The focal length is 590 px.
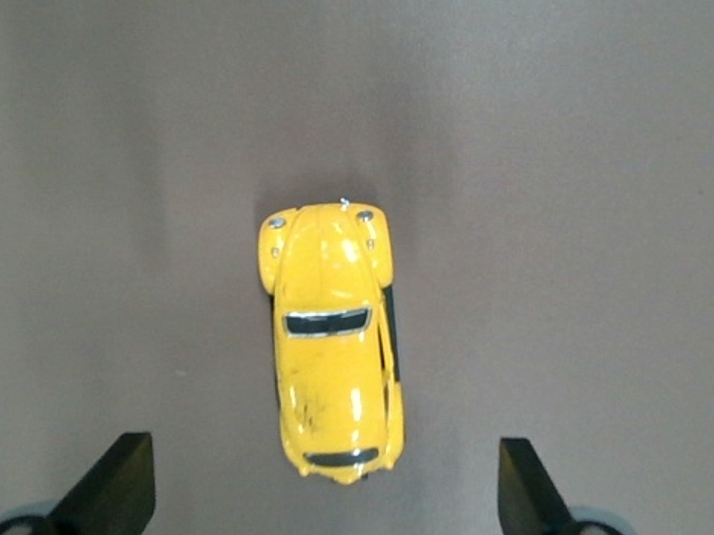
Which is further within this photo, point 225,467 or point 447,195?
point 225,467

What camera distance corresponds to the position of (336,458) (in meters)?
0.21

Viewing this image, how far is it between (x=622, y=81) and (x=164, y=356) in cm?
20.7

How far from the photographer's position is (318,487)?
0.25m

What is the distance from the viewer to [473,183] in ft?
0.73

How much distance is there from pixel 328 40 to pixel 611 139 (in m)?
0.11

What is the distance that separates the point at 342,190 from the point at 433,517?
140mm

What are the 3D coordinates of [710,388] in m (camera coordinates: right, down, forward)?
(0.143, 0.049, 0.236)

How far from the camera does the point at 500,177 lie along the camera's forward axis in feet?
0.73

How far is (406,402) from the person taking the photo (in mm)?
240

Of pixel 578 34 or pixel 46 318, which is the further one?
pixel 46 318

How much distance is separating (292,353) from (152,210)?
81 mm

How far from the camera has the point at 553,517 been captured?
0.12 metres

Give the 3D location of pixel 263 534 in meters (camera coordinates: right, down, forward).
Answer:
(-0.039, 0.111, 0.251)

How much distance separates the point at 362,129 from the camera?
0.22 metres

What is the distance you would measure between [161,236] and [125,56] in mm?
69

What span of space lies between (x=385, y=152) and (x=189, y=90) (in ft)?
0.25

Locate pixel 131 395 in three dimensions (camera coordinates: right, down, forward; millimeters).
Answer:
(-91, 52, 241)

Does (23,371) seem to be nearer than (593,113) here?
No

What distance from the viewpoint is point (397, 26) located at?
21.3 centimetres

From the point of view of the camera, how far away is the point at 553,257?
228 millimetres
